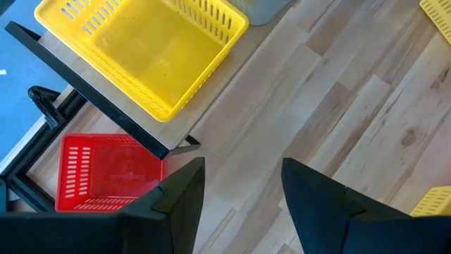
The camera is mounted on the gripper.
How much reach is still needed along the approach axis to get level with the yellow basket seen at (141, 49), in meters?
Around 0.163 meters
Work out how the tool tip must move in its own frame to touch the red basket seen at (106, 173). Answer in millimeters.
214 millimeters to the left; 144 millimeters down; 235 millimeters forward
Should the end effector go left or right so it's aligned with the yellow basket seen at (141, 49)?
Left
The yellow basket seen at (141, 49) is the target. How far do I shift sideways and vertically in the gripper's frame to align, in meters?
0.103 meters to the left; 0.053 meters up
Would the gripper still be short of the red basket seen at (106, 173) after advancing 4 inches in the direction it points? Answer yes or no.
Yes
